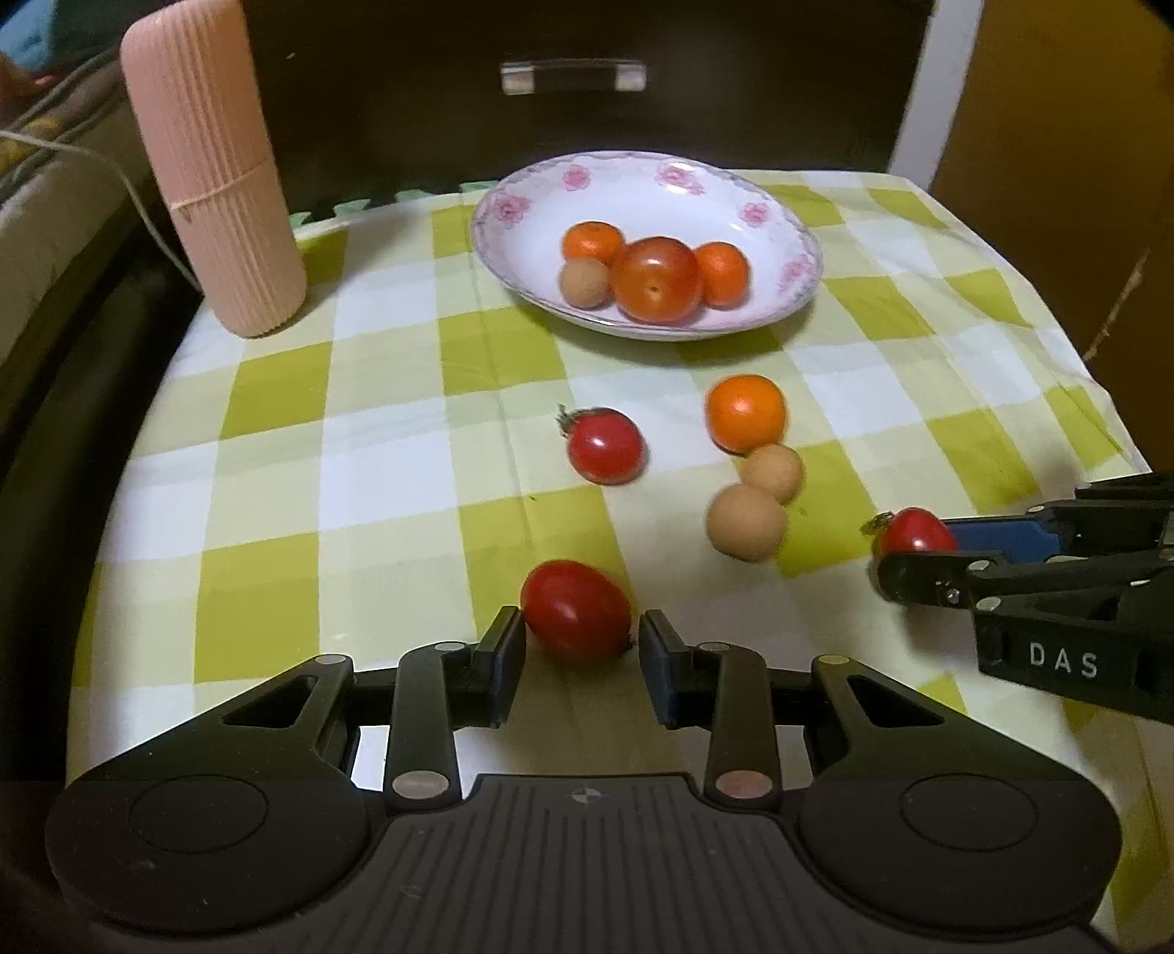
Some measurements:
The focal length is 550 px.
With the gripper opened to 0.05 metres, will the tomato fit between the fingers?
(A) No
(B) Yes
B
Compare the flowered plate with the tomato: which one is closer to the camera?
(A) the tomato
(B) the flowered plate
A
